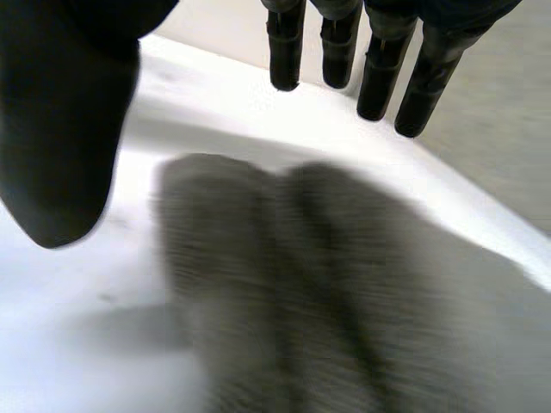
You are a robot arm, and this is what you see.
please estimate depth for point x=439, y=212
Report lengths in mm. Approx. 432 millimetres
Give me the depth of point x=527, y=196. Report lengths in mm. Approx. 596 millimetres
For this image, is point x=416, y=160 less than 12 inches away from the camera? No
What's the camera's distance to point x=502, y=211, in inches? Approx. 23.3 inches
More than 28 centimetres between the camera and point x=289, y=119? Yes
